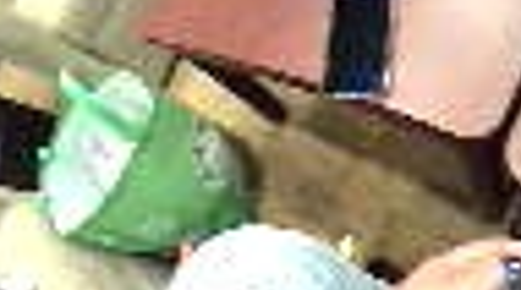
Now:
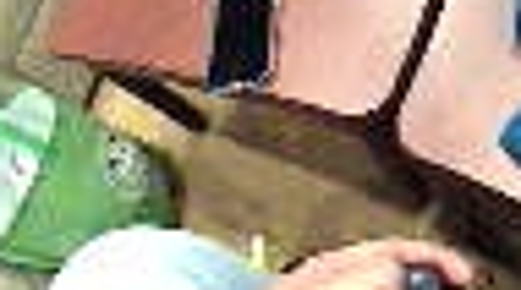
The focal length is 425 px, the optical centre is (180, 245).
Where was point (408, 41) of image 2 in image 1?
[519, 71]
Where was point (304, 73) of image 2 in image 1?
[419, 91]
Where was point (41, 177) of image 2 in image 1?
[136, 164]
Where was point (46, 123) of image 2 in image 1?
[143, 111]
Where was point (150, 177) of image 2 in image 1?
[232, 166]
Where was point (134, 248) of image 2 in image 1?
[254, 246]
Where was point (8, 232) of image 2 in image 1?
[95, 213]
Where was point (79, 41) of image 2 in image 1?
[179, 32]
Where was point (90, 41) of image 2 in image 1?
[191, 34]
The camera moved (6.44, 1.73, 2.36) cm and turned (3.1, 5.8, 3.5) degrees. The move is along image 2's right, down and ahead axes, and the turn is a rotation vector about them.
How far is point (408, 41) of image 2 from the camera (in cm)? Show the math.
In image 1: (519, 71)
Lens distortion: too large to triangulate
Depth by eye ≈ 29.8 cm
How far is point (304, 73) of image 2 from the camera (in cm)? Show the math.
In image 1: (419, 91)
Lens distortion: too large to triangulate
Depth by eye ≈ 35.7 cm
